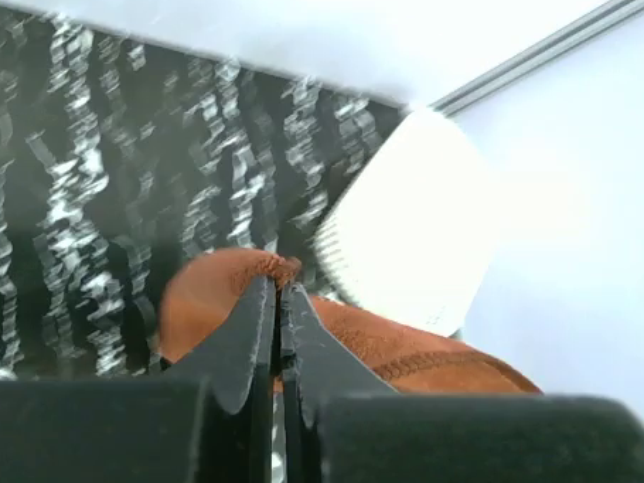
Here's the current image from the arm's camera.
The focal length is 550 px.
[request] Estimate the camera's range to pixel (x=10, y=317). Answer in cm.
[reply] 49.9
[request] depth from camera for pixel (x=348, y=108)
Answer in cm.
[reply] 89.9
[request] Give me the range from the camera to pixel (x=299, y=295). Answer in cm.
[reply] 12.7
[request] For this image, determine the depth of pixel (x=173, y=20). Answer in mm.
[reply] 664
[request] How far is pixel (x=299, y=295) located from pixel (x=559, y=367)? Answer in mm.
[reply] 849
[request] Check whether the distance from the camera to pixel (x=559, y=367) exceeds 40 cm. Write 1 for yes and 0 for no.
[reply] 1
